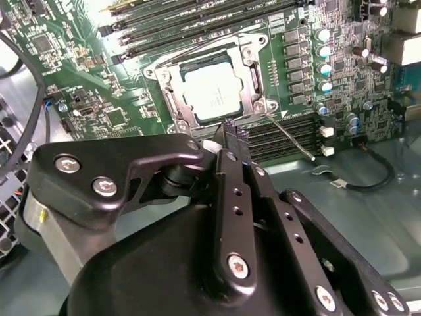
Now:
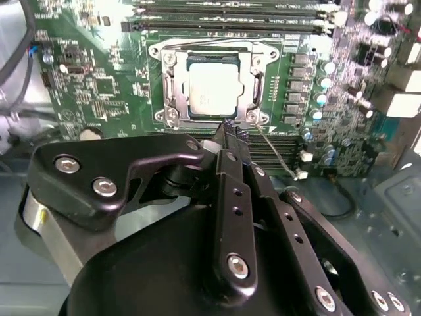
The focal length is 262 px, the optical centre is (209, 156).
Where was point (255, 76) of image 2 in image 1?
[250, 67]
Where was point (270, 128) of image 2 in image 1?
[282, 112]
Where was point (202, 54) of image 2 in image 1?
[193, 62]
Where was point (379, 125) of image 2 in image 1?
[399, 78]
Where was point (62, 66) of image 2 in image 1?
[74, 111]
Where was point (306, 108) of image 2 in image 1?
[314, 83]
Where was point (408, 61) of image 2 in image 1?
[411, 0]
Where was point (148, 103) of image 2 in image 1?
[158, 121]
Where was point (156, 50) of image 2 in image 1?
[150, 71]
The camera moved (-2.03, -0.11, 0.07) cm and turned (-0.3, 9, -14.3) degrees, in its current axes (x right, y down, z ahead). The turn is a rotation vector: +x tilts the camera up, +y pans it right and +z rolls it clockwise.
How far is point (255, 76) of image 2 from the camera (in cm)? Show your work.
Same point in image 1: (250, 67)
Lens distortion: small
With the camera's turn undone = (250, 67) rotated by (0.3, -9, 14.3) degrees = (229, 75)
Disparity in x = 229 − 255 = -26 px
Pixels from centre = 229 − 209 = 20 px
Depth = (focal length × move right − pixels from centre × move ahead) / disparity = (262 × (-2.03) − 20 × 0.07) / (-26) = (-531.86 − 1.4) / (-26) = -533.26 / (-26) = 20.5 cm
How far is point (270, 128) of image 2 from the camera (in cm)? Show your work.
Same point in image 1: (282, 112)
Lens distortion: small
With the camera's turn undone = (282, 112) rotated by (0.3, -9, 14.3) degrees = (248, 126)
Disparity in x = 248 − 270 = -22 px
Pixels from centre = 248 − 209 = 39 px
Depth = (focal length × move right − pixels from centre × move ahead) / disparity = (262 × (-2.03) − 39 × 0.07) / (-22) = (-531.86 − 2.73) / (-22) = -534.59 / (-22) = 24.3 cm
